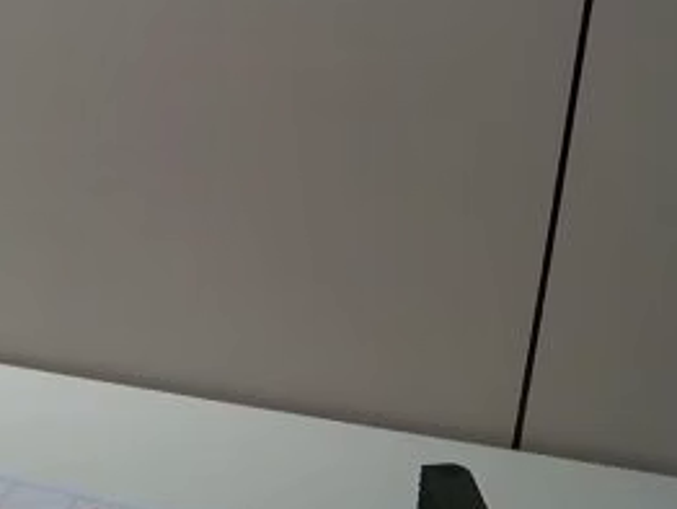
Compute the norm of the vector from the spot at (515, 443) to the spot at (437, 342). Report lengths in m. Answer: About 0.082 meters.
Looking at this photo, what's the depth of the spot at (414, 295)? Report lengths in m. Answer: About 0.623 meters.
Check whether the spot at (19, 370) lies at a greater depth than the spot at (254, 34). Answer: Yes.
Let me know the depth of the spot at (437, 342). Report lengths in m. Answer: About 0.634 meters.
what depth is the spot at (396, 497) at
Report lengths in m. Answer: About 0.587 meters.
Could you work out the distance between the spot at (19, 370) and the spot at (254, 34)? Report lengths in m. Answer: About 0.280 meters.
